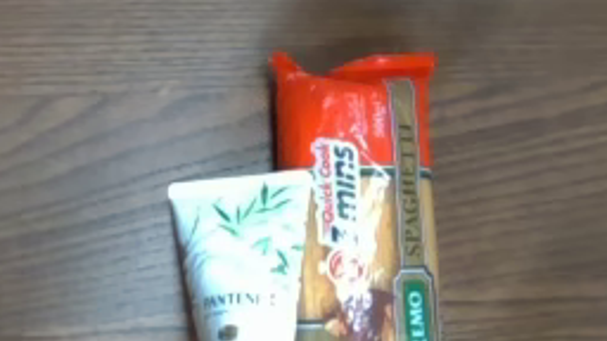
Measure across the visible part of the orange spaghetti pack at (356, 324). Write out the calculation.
Physical size ≈ 7.2 cm
Opposite edges: (299, 328), (436, 320)
Apparent size = √((436 − 299)² + (328 − 320)²) = 137 px
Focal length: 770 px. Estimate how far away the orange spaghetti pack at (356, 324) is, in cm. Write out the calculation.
Depth = focal length × physical size ÷ apparent size = 770 × 7.2 ÷ 137 = 40.5 cm
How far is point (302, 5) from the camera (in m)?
0.451
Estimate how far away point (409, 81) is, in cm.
41.9
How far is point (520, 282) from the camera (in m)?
0.444
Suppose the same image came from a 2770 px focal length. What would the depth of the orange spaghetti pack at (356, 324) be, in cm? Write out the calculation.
Depth = focal length × physical size ÷ apparent size = 2770 × 7.2 ÷ 137 = 145.6 cm
